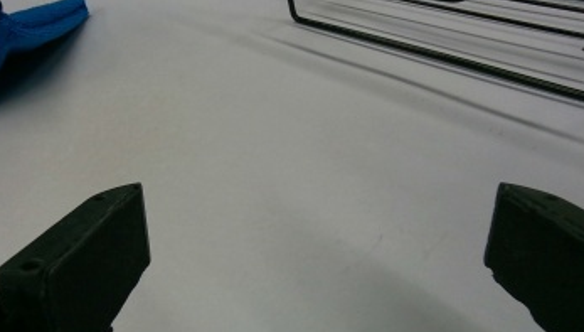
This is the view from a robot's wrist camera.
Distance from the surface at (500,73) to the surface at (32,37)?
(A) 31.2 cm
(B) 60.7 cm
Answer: A
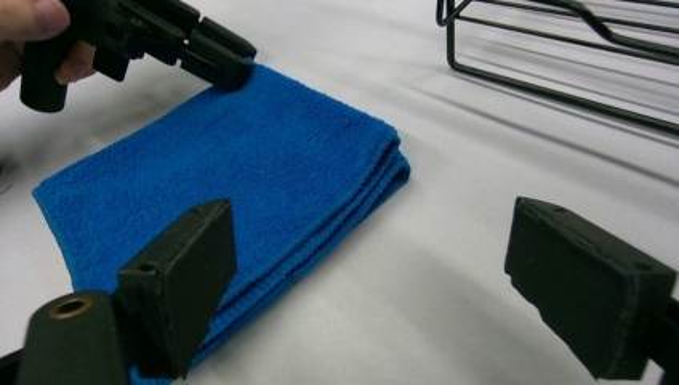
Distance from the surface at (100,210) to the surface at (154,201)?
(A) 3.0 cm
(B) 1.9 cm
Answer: A
